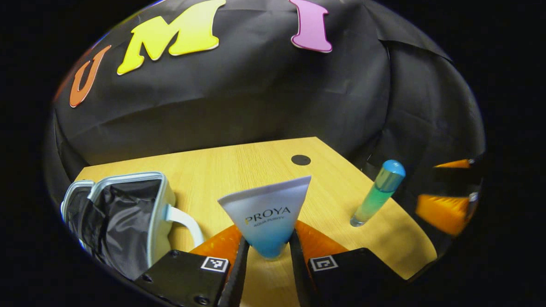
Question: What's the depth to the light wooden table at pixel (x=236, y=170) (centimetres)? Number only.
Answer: 33.9

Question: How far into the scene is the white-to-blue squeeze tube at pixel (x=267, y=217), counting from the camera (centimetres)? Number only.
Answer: 8.8

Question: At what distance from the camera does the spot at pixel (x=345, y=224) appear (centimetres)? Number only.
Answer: 20.7

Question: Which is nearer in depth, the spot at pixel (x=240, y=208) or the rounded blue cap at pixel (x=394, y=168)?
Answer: spot at pixel (x=240, y=208)

